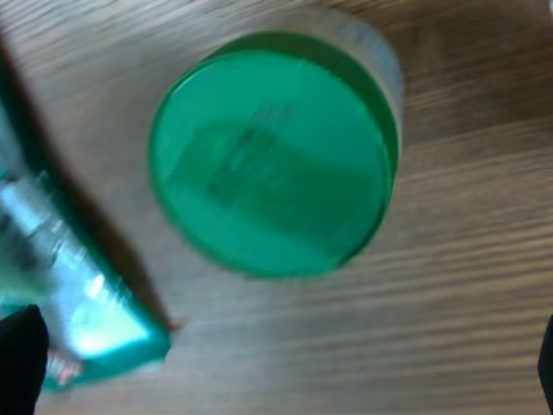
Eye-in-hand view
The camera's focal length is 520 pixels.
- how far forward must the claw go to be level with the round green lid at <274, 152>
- Around 4.6 centimetres forward.
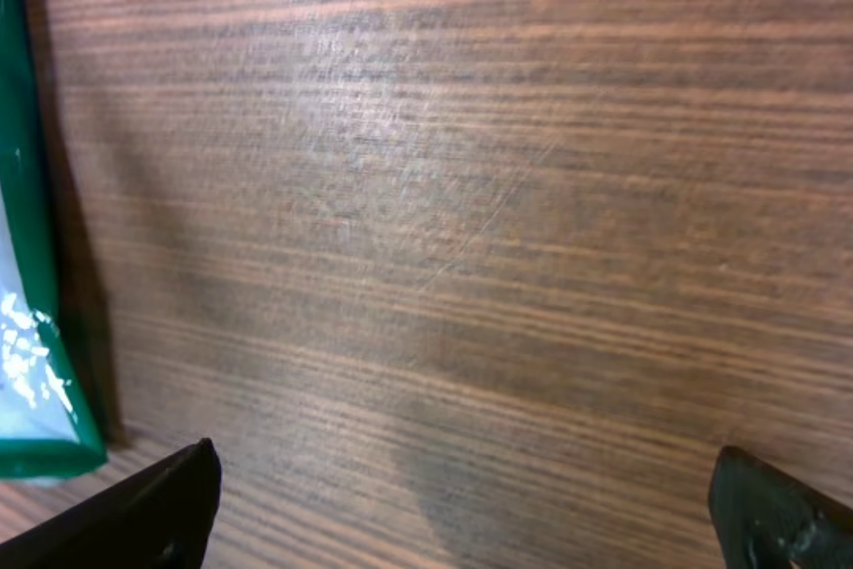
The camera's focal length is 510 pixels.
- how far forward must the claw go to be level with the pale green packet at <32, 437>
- Around 5.6 centimetres forward.
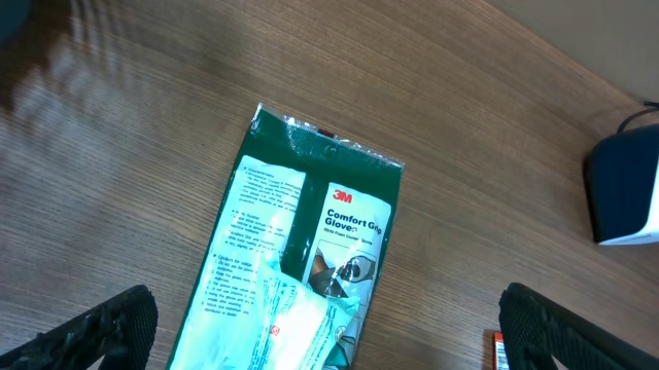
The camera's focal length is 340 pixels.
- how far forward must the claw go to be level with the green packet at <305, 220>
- Around 14.8 centimetres forward.
